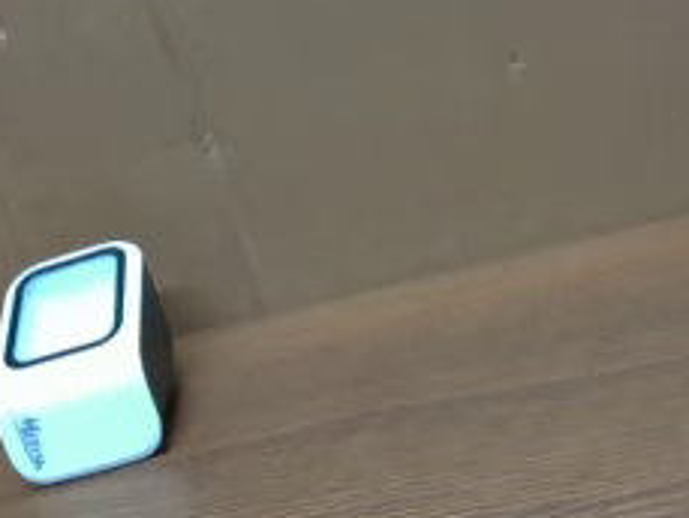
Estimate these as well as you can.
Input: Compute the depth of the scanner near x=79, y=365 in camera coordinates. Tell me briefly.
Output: I'd say 515mm.
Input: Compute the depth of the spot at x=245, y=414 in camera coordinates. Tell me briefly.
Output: I'd say 540mm.
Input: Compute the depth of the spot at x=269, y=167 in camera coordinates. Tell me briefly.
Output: I'd say 625mm.
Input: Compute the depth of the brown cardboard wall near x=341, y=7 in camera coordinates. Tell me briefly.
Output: I'd say 584mm.
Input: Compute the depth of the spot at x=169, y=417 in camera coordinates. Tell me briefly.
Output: I'd say 563mm.
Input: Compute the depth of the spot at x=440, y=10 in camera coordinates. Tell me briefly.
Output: I'd say 579mm.
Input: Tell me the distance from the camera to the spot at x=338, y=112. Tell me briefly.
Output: About 608mm from the camera.
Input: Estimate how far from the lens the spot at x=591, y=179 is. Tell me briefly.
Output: Roughly 608mm from the viewpoint.
